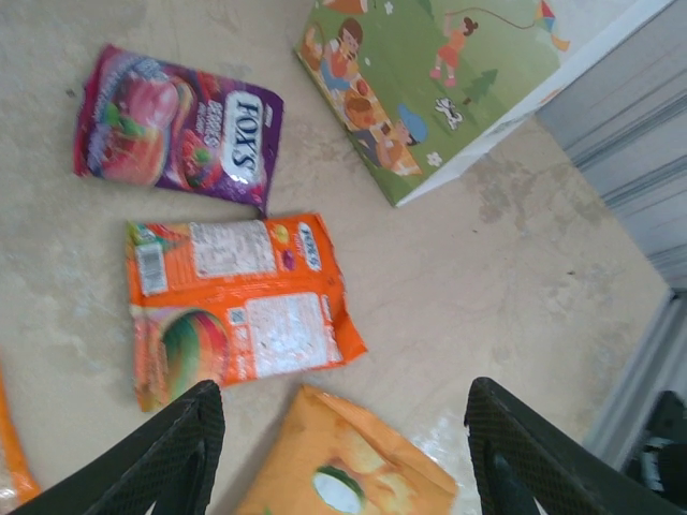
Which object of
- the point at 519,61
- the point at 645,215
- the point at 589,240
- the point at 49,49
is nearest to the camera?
the point at 519,61

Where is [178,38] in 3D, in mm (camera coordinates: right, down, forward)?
(-154, -209, 399)

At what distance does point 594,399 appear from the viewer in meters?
0.450

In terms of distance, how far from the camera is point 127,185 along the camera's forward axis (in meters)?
0.331

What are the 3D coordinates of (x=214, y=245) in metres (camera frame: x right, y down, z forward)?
(-0.094, -0.007, 0.315)

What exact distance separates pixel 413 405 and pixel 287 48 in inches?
15.08

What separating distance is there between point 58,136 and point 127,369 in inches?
7.46

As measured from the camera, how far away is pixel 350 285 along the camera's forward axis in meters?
0.380

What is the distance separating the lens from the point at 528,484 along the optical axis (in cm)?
6.6

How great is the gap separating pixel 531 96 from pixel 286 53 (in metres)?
0.269

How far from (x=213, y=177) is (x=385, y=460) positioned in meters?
0.257

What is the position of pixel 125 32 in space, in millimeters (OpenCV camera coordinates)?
(-196, -203, 378)

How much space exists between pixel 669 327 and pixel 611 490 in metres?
0.653

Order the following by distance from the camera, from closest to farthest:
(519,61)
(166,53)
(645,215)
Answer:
1. (519,61)
2. (166,53)
3. (645,215)

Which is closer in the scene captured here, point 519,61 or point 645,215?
point 519,61

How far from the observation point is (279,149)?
0.400m

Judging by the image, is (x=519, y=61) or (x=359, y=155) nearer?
(x=519, y=61)

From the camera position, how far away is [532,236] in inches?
19.76

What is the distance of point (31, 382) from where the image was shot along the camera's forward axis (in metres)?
0.264

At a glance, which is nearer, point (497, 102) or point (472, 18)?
point (472, 18)

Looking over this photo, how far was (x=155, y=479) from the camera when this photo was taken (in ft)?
0.214

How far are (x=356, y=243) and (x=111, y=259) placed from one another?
0.680ft

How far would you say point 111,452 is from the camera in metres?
0.064
